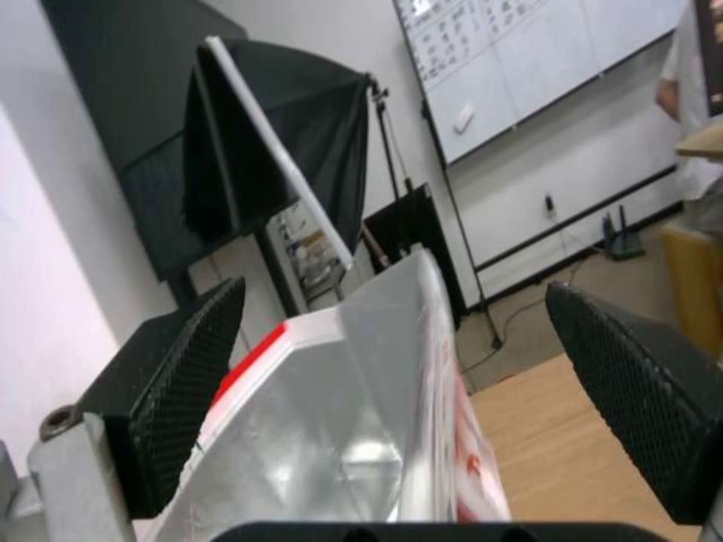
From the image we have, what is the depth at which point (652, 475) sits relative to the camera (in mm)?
77

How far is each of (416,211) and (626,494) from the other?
2217mm

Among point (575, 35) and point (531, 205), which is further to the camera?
point (531, 205)

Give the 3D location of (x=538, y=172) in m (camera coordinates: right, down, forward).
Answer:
(1.220, -0.531, 2.513)

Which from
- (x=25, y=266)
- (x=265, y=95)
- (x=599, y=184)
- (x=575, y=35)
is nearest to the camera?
(x=25, y=266)

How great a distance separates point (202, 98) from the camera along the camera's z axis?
980 millimetres

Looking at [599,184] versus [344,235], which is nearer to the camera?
[344,235]

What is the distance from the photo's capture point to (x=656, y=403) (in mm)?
74

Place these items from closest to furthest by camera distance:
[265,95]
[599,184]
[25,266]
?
[25,266], [265,95], [599,184]

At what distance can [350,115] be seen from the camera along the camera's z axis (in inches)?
47.62

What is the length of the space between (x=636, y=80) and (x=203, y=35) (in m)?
2.571

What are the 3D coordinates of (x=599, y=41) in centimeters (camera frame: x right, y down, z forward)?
(135.7, -99.8, 205.8)

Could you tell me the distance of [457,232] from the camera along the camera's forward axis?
8.631ft

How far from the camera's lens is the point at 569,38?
2064 millimetres

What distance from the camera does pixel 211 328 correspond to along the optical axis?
9.4 centimetres

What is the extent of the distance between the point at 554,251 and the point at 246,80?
7.547 ft

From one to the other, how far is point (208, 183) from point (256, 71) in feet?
1.161

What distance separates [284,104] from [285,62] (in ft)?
0.362

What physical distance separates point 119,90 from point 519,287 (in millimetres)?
2584

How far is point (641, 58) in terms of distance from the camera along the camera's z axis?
2282 millimetres

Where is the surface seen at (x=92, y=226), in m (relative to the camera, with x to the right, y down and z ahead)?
(-0.586, -0.080, 0.796)

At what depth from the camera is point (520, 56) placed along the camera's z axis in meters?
2.107

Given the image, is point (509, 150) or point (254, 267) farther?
point (509, 150)
